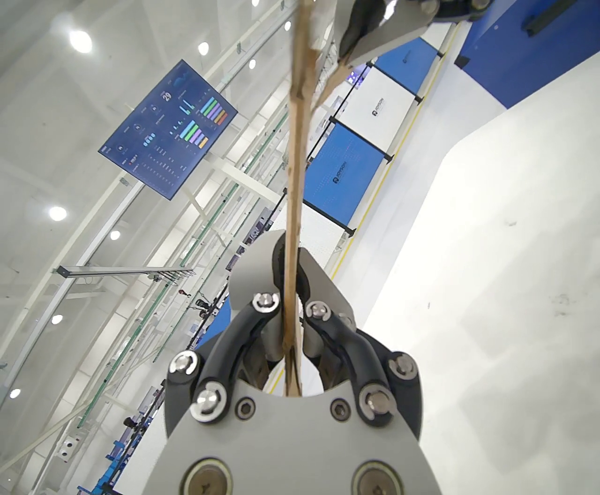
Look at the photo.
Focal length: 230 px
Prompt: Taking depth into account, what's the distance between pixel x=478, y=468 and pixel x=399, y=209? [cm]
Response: 236.8 cm

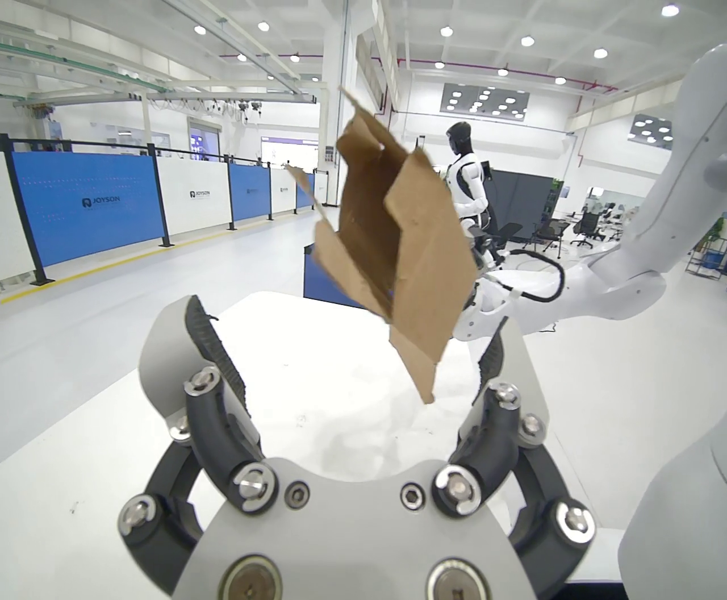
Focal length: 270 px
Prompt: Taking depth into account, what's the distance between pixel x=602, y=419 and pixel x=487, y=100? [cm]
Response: 714.5 cm

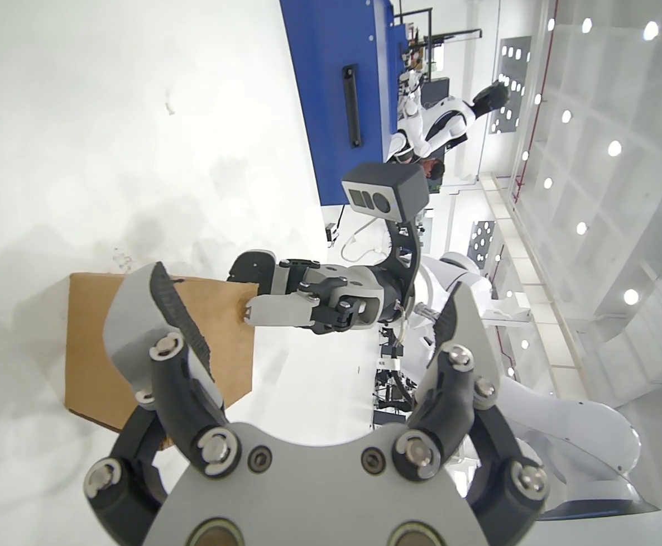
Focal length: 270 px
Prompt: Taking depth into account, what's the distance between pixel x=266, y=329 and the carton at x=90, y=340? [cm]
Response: 24.3 cm

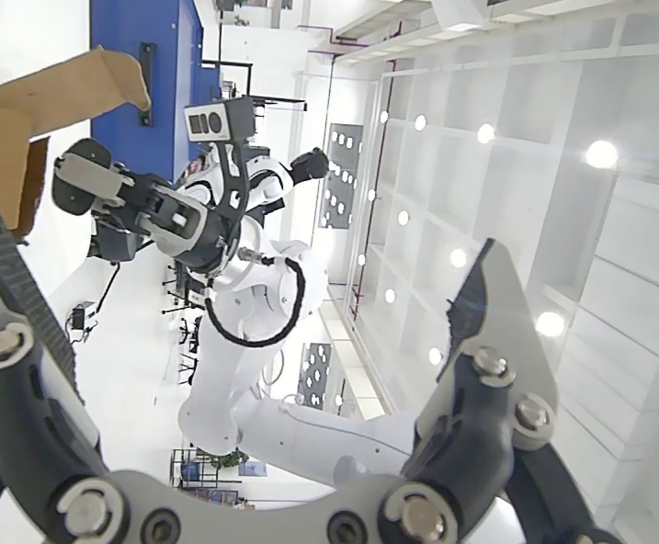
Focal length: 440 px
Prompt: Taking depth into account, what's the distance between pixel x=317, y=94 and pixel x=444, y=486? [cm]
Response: 801.8 cm

